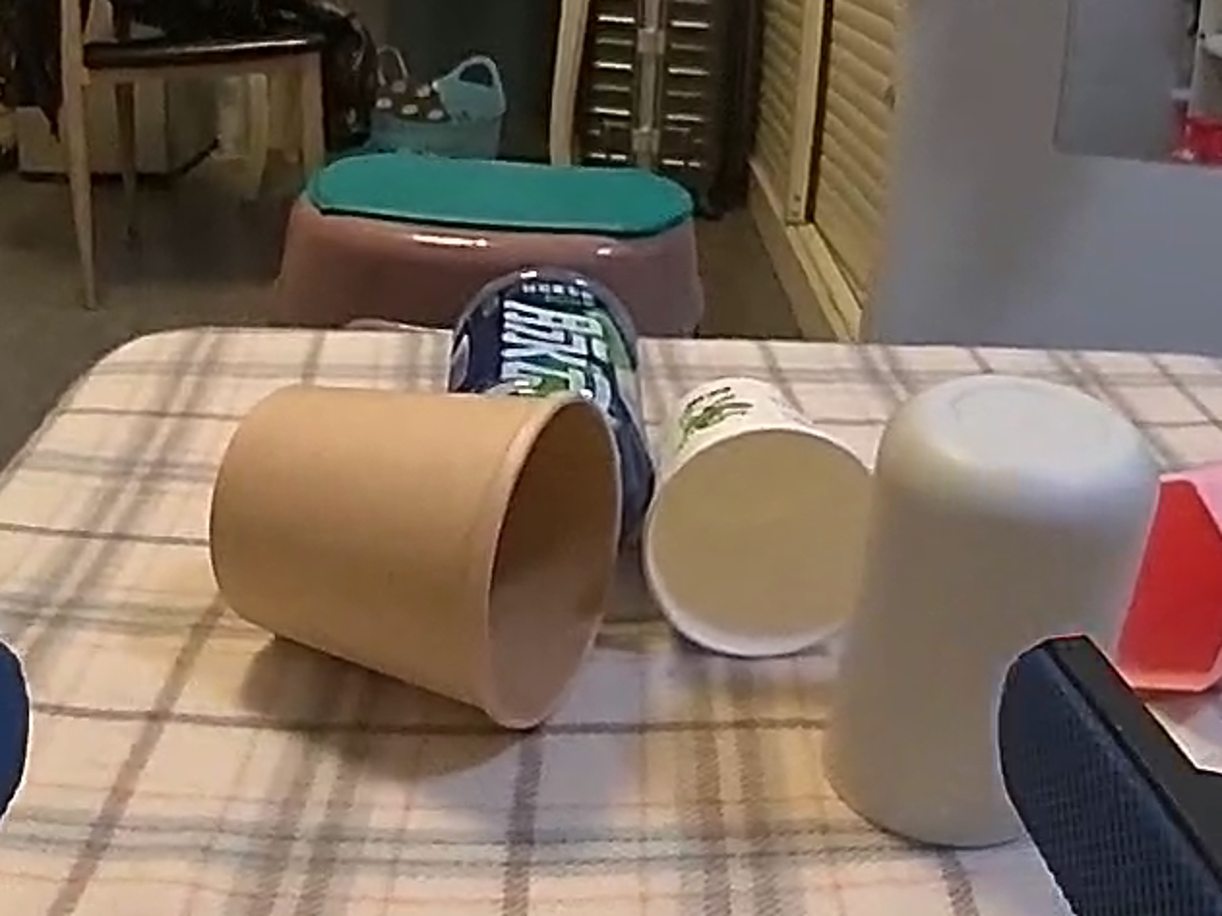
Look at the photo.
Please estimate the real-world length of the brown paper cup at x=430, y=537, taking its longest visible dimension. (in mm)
Approximately 116 mm.
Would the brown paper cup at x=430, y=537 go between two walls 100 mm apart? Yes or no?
Yes.
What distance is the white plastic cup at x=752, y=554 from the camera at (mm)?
Approximately 333 mm.
